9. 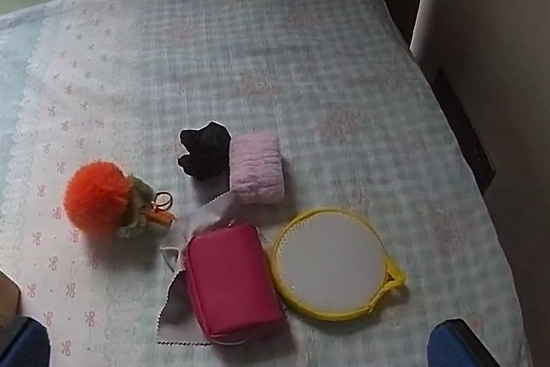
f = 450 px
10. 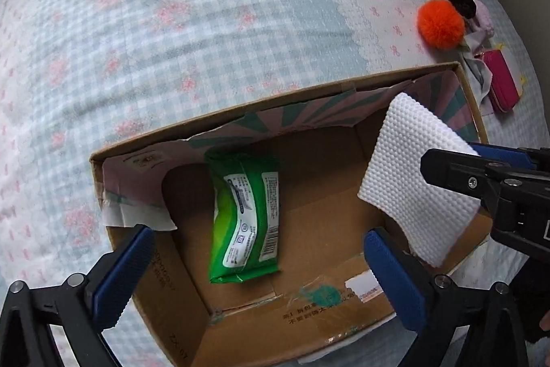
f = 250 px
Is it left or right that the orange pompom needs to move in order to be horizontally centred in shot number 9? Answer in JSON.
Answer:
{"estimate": "right"}
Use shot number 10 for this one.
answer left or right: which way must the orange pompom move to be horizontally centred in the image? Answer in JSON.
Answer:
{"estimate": "left"}
